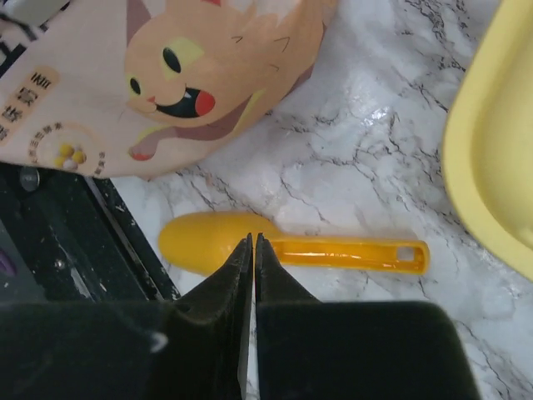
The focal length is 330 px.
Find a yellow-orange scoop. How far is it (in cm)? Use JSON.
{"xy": [198, 241], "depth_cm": 26.7}
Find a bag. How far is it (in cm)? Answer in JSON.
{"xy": [128, 87], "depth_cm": 17.5}
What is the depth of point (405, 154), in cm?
24.1
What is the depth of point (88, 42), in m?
0.16
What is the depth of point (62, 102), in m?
0.17
